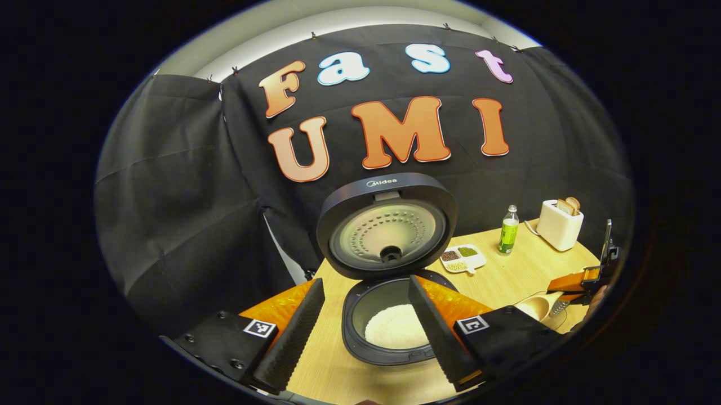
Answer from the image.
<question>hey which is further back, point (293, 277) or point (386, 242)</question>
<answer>point (293, 277)</answer>
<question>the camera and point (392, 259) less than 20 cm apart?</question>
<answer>nope</answer>
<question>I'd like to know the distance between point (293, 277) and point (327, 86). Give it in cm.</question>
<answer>138.9 cm</answer>
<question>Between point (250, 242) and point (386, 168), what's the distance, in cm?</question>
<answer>80.8 cm</answer>
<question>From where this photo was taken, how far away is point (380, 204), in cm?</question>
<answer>24.2 cm</answer>
